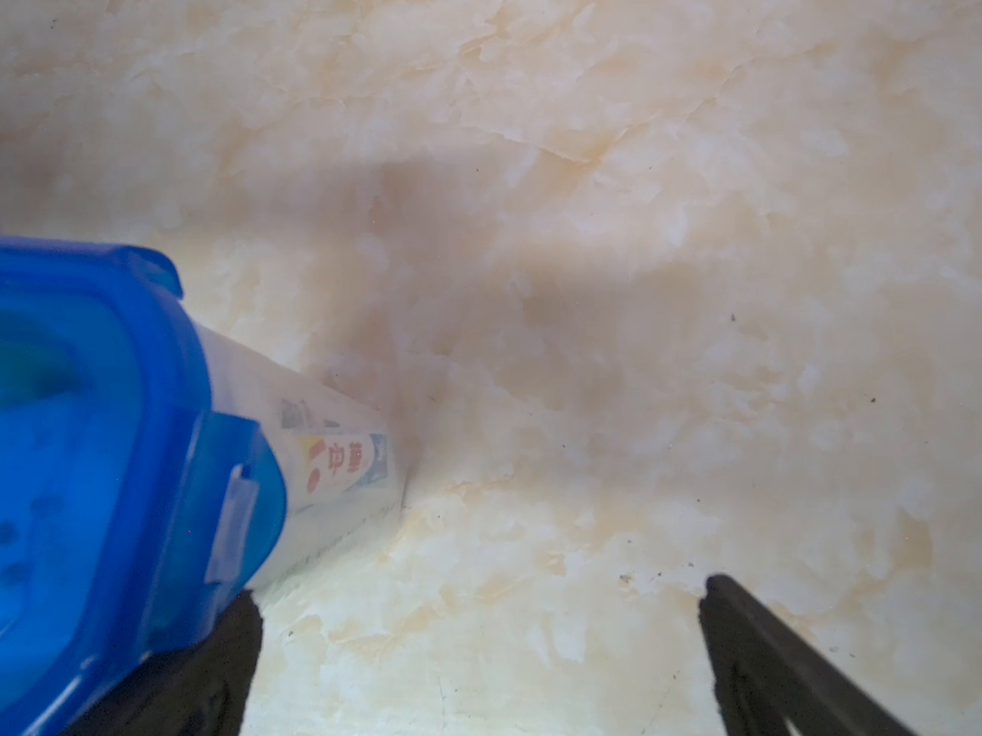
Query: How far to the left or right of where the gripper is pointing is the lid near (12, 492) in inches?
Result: From here, 3.3 inches left.
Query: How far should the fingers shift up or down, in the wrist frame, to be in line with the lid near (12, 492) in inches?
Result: You need 1.1 inches up.
